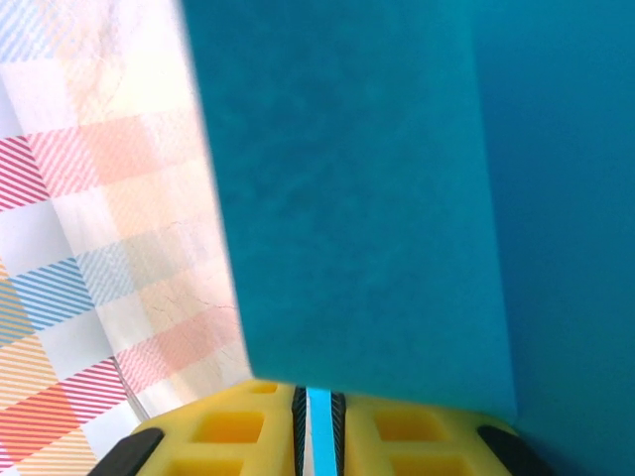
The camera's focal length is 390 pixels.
<question>How far does the camera sit from the spot at (31, 28)? Reply in plain English.</question>
<answer>Depth: 8.9 in.</answer>
<question>Need depth of the spot at (494, 397) from the camera. Reply in plain English.</question>
<answer>2.4 in or so.</answer>
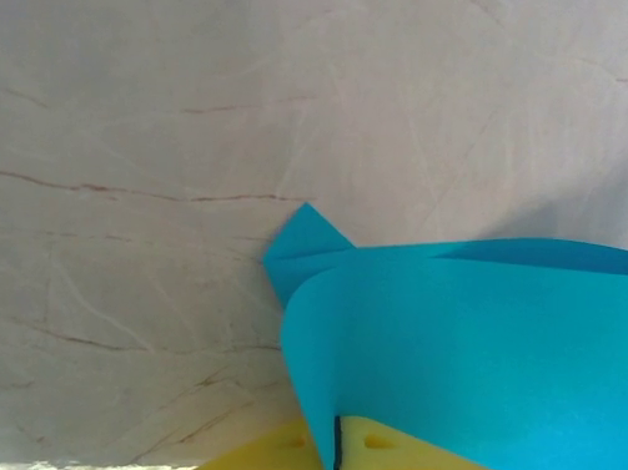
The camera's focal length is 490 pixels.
<question>How far does the camera sit from the spot at (115, 19)? Reply in plain English.</question>
<answer>Depth: 2.2 in.</answer>
<question>Need depth of the spot at (442, 230) from the camera. Reply in plain English.</question>
<answer>3.2 in or so.</answer>
